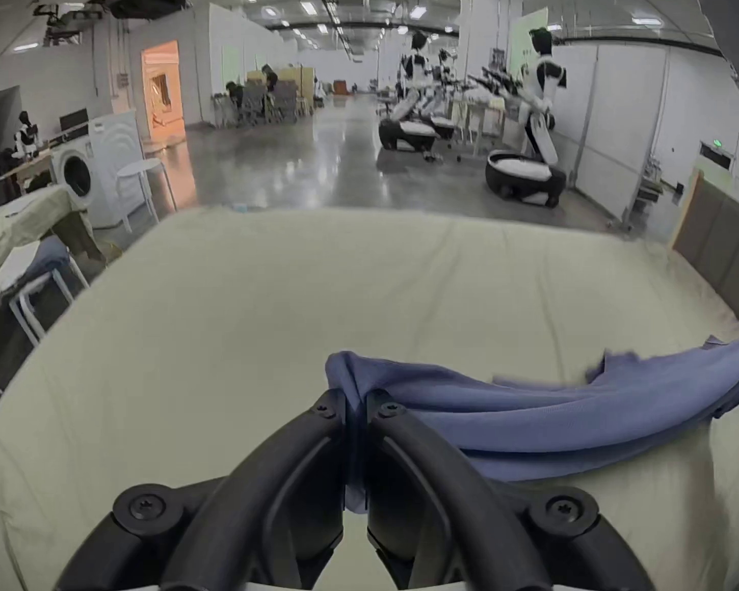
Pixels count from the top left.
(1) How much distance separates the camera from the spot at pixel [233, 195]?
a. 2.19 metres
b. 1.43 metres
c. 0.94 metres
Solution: a
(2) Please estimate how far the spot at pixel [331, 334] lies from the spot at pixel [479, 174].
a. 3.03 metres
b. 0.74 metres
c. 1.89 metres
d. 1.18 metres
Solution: a
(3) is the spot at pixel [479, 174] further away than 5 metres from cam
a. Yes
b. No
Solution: b
